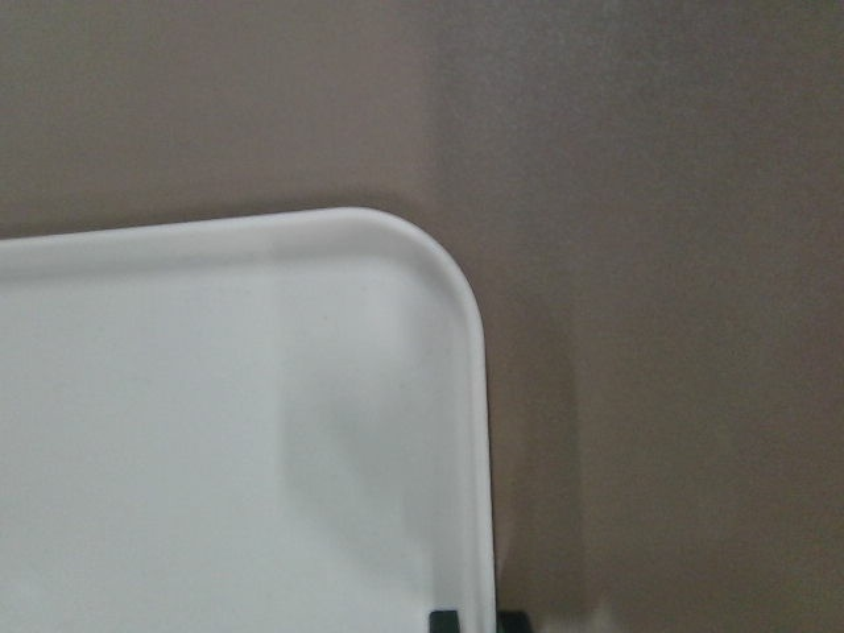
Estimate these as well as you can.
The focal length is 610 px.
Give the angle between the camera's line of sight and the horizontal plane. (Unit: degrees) 75°
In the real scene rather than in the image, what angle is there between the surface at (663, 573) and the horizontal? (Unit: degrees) 0°
